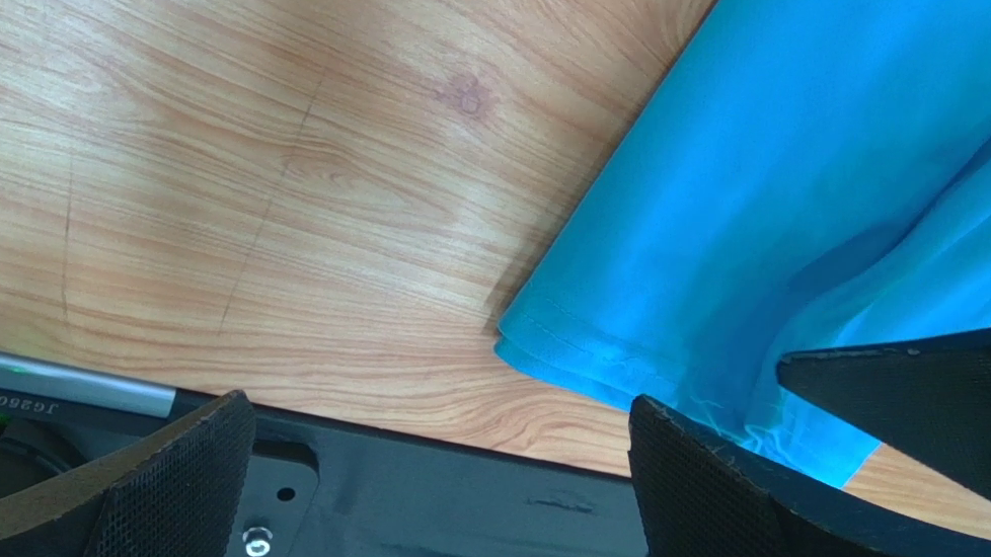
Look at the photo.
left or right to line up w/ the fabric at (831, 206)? Right.
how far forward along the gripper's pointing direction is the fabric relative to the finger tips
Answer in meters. 0.102 m.
